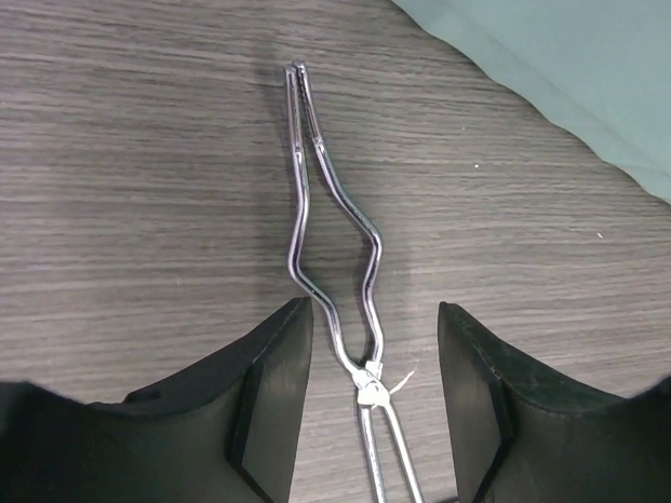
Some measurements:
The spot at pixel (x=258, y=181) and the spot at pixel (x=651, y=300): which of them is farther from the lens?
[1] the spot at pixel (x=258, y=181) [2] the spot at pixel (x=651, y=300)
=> [2]
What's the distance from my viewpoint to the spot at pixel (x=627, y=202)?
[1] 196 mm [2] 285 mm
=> [1]
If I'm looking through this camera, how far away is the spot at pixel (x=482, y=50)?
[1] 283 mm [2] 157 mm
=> [2]
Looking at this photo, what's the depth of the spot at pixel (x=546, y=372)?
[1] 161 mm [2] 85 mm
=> [2]
